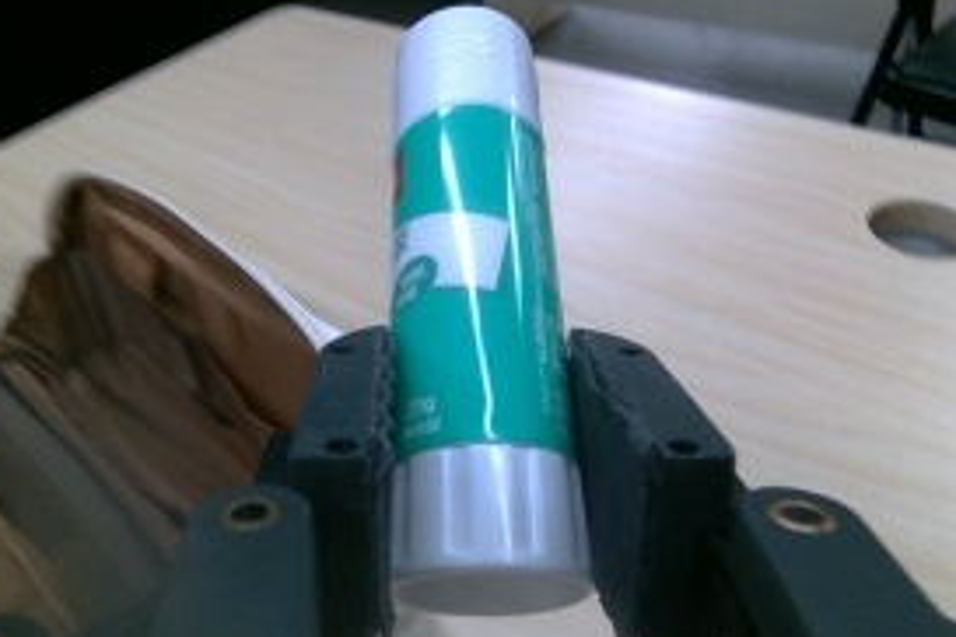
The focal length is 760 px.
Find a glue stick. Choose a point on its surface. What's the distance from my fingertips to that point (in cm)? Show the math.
Where the fingertips would meet: pixel (472, 390), depth ~ 11.2 cm
Glue stick: pixel (488, 495), depth ~ 8.3 cm
Ahead = object depth - fingertip depth = 8.3 - 11.2 = -2.9 cm
Right of the fingertips ~ -0.1 cm
Down from the fingertips ~ 1.0 cm
Straight-line distance = sqrt(ahead**2 + right**2 + down**2) = sqrt((-2.9)**2 + (-0.1)**2 + 1.0**2) = 3.1 cm
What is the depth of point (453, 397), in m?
0.090
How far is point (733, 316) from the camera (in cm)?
34.6
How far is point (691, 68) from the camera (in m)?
1.806
